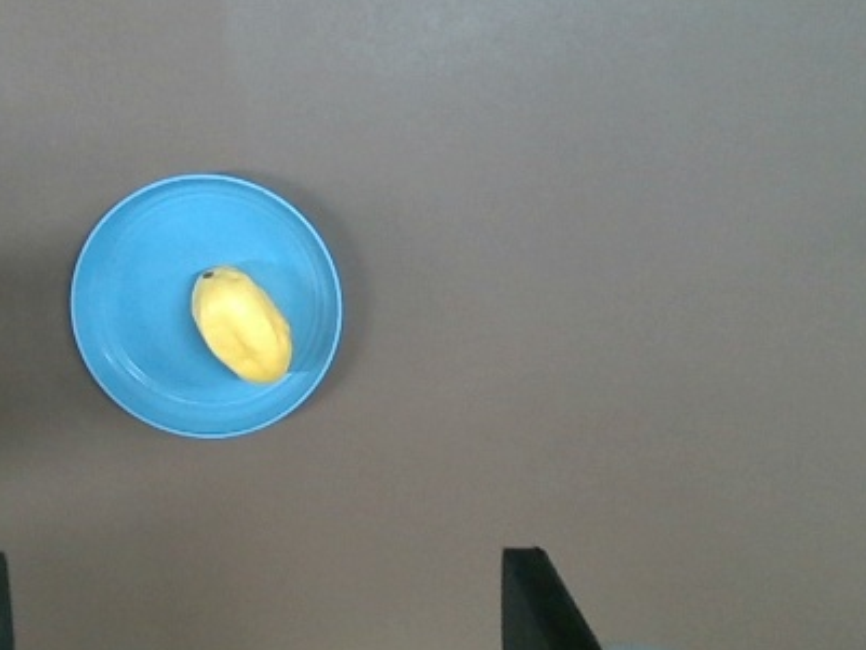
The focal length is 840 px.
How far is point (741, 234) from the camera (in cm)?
61.4
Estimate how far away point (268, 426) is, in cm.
64.9
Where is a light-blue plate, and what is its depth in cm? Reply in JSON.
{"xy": [184, 225], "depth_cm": 61.5}
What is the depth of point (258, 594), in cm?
67.7
